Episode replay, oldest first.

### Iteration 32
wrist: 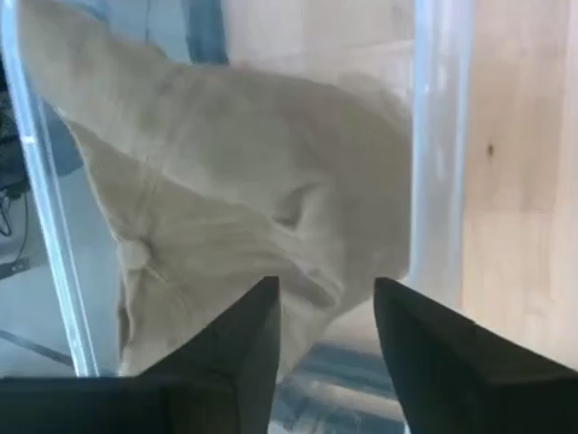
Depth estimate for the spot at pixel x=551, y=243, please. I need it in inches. Estimated at 8.6 inches.
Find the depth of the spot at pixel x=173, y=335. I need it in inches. It's roughly 7.9 inches from the lens.
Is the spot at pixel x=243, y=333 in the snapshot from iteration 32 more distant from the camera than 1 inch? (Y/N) Y
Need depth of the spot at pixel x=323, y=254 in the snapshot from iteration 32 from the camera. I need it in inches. Its depth is about 8.3 inches.

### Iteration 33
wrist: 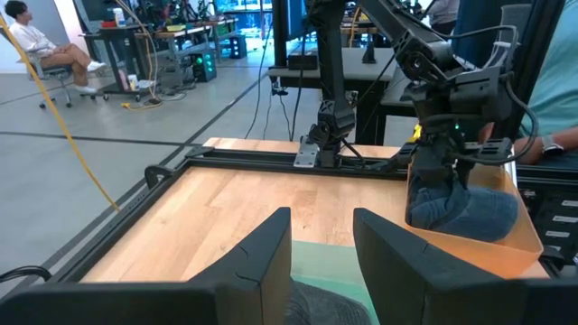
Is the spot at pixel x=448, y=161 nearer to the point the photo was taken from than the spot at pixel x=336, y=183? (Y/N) Y
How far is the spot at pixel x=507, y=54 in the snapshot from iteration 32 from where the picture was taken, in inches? I'd say 8.2 inches.
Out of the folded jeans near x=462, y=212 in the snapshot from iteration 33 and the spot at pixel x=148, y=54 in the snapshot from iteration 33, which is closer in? That would be the folded jeans near x=462, y=212 in the snapshot from iteration 33.
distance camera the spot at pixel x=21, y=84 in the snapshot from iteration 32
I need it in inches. Maybe 6.9 inches.
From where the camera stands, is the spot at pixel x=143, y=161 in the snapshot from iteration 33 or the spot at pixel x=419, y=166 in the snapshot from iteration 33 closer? Should be the spot at pixel x=419, y=166 in the snapshot from iteration 33.
